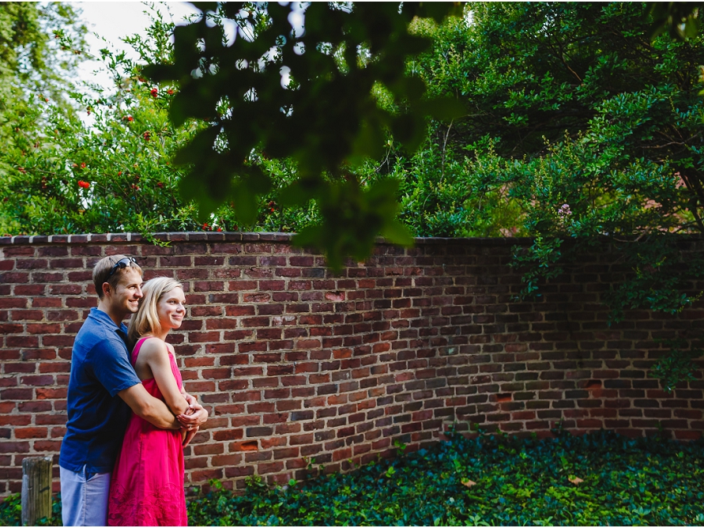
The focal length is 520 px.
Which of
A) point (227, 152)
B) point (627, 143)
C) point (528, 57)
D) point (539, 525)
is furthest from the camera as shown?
point (528, 57)

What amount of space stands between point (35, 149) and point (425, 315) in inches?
153

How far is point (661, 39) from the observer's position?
180 inches

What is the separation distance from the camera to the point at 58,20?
12036mm

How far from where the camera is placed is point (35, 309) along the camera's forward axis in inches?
149

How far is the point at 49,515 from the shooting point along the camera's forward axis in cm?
307

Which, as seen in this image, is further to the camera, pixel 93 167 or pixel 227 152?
pixel 93 167

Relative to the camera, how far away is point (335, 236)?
133 cm

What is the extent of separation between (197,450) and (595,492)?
316 centimetres

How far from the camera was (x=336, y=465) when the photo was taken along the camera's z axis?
436 cm

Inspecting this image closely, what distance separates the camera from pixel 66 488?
7.64ft

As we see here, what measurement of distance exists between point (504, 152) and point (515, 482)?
3.66m

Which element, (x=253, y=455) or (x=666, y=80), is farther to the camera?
(x=666, y=80)

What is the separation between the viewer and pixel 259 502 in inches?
152

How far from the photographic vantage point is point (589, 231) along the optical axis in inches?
183

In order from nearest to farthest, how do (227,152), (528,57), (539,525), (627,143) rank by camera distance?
(227,152), (539,525), (627,143), (528,57)

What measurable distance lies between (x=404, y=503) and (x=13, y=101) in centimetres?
515

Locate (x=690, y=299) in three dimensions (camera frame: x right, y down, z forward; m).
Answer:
(3.10, 0.32, 4.77)

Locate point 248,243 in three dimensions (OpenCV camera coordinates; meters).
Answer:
(-0.82, -0.16, 4.10)

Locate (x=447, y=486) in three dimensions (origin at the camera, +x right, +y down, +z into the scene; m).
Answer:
(0.78, 1.81, 4.23)

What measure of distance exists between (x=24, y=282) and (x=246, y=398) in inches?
73.3

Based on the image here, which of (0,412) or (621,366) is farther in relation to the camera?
(621,366)

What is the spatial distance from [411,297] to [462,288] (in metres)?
0.61
